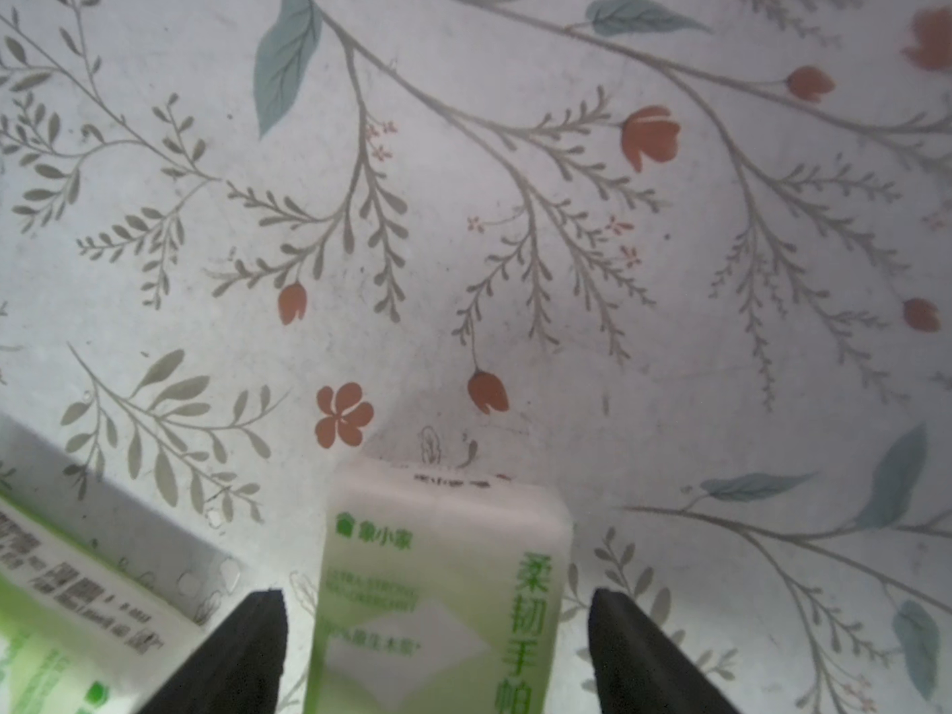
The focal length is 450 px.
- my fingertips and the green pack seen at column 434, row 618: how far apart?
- 0.3 centimeters.
